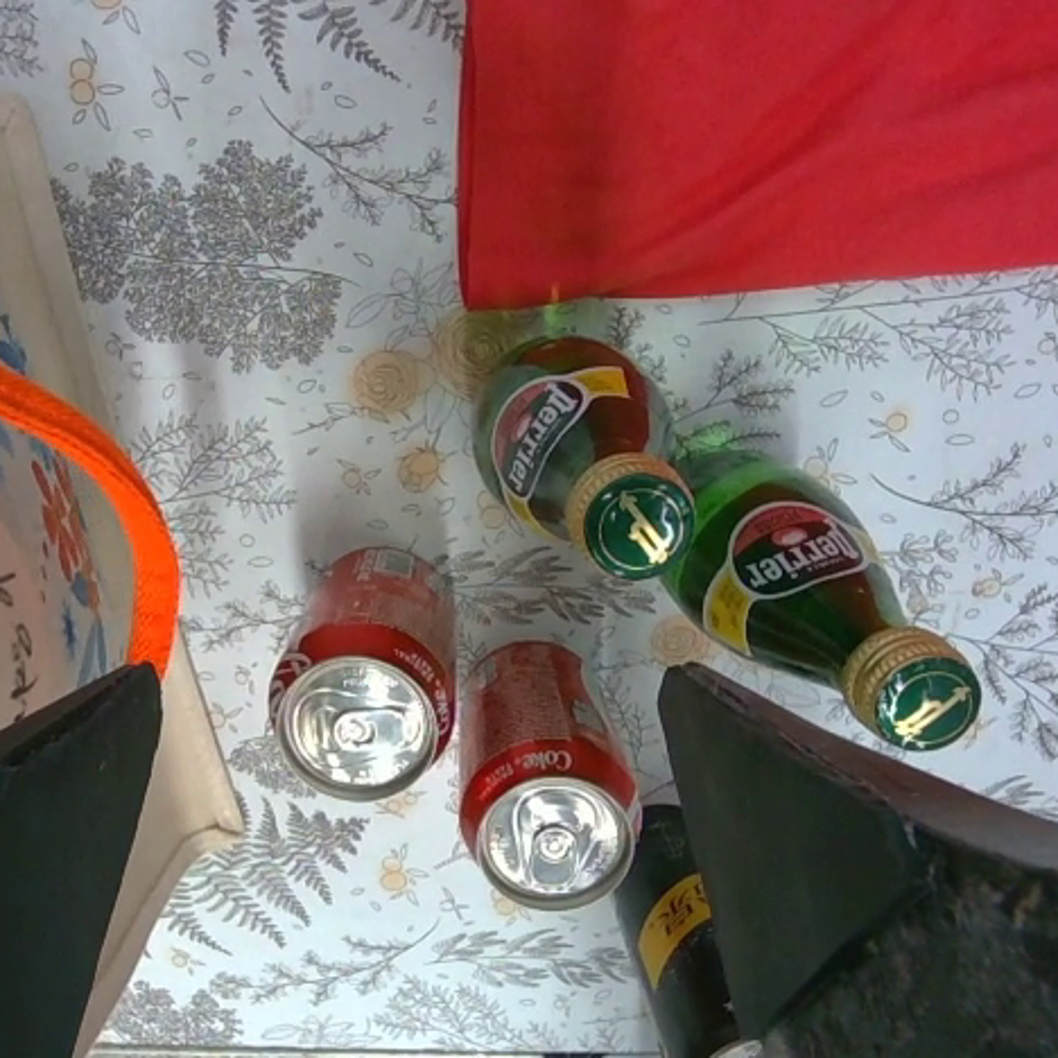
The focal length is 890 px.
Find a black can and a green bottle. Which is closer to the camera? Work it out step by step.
Black can: pixel (663, 909), depth ≈ 35.5 cm
Green bottle: pixel (783, 577), depth ≈ 26.0 cm
Compare the depths: 26.0 < 35.5
Closer to the camera: green bottle
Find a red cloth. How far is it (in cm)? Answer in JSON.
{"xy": [663, 148], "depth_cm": 33.3}
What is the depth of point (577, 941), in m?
0.452
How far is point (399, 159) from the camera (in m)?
0.351
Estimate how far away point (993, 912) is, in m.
0.063
